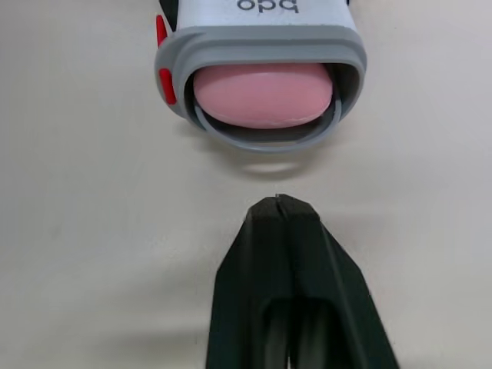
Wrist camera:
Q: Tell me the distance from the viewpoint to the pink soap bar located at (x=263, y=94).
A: Approx. 8.7 cm.
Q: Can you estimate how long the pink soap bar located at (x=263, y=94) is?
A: Approx. 4.2 cm.
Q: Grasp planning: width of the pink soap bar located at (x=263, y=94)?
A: Approx. 1.9 cm.
